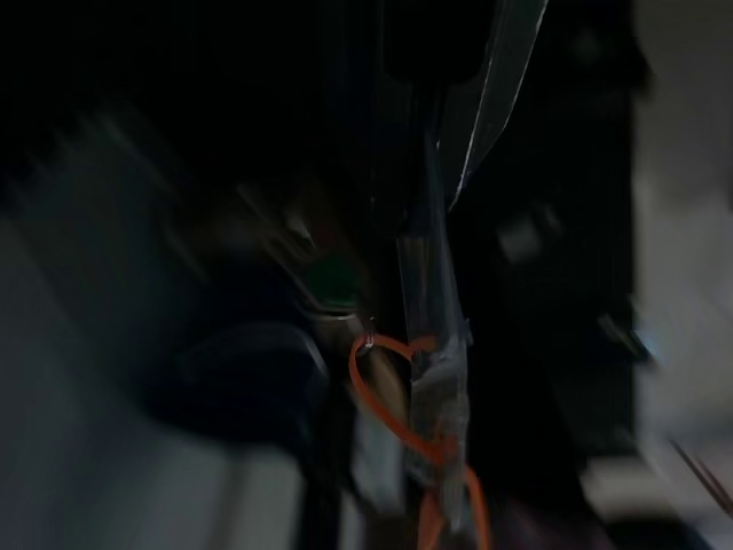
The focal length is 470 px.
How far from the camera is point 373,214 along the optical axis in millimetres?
90

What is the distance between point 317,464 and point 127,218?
554 mm

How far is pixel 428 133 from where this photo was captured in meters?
0.07

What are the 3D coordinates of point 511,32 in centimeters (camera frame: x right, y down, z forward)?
(2.0, -3.2, 6.3)

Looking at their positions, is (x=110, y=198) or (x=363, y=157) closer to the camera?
(x=363, y=157)

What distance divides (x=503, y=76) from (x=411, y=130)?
0.01 metres

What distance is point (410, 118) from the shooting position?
70 mm

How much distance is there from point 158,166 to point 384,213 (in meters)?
0.87

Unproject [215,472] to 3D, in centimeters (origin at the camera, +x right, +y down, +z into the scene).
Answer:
(-26.0, 34.9, 79.5)

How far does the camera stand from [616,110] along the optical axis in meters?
0.93

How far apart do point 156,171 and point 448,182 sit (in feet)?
2.90

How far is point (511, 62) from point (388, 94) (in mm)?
18

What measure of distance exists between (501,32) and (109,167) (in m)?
0.90

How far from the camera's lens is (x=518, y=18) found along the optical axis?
2.43 inches

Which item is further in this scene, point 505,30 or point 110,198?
point 110,198

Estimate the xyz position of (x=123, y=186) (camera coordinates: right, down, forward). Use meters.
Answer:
(-0.433, -0.148, 0.821)

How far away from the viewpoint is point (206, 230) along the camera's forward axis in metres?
0.87

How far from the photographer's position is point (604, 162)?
0.97 meters

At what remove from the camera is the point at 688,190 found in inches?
39.58

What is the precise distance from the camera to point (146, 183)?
842mm
